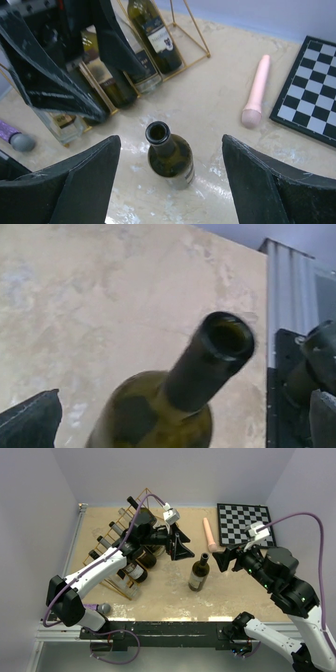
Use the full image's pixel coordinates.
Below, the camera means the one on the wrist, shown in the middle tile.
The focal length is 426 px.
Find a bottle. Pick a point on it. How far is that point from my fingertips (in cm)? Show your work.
Where the fingertips would meet: pixel (184, 401), depth ≈ 14.8 cm
Bottle: pixel (151, 437), depth ≈ 25.1 cm
Forward = object depth - fingertip depth = 25.1 - 14.8 = 10.3 cm
Right of the fingertips ≈ -2.5 cm
Down from the fingertips ≈ 3.9 cm
Total distance = √(forward² + right² + down²) = √(10.3² + (-2.5)² + 3.9²) = 11.3 cm
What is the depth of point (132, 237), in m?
0.63
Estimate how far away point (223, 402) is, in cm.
53.1
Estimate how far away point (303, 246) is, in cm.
75.5
